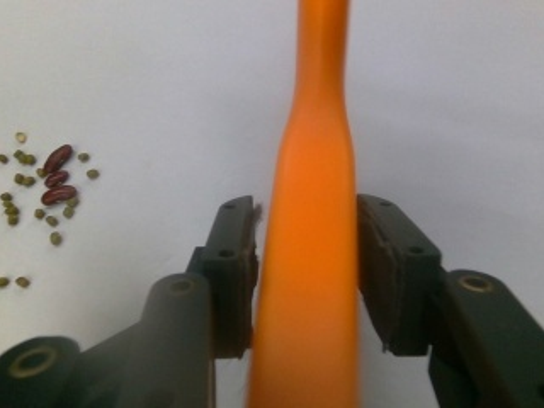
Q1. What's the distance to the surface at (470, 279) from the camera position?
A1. The surface at (470, 279) sits 6.9 cm from the camera.

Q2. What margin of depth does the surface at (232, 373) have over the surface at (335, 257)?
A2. From the viewpoint, the surface at (232, 373) is farther than the surface at (335, 257) by approximately 5.6 cm.

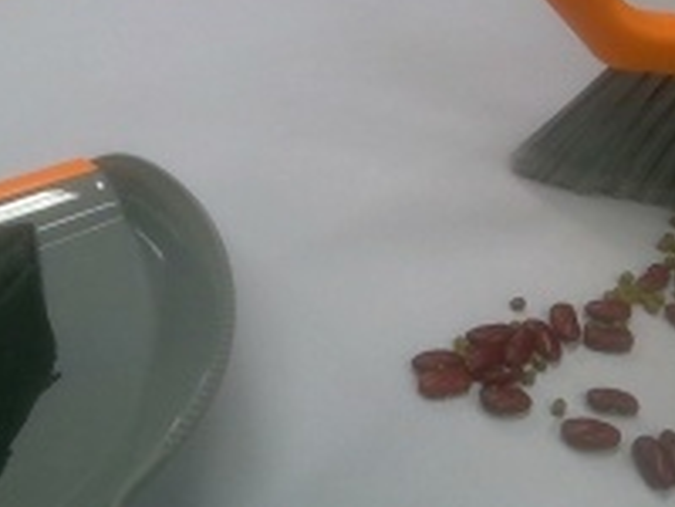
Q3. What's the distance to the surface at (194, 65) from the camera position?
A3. The surface at (194, 65) sits 34.0 cm from the camera.

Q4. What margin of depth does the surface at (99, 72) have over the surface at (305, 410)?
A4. From the viewpoint, the surface at (99, 72) is farther than the surface at (305, 410) by approximately 12.2 cm.

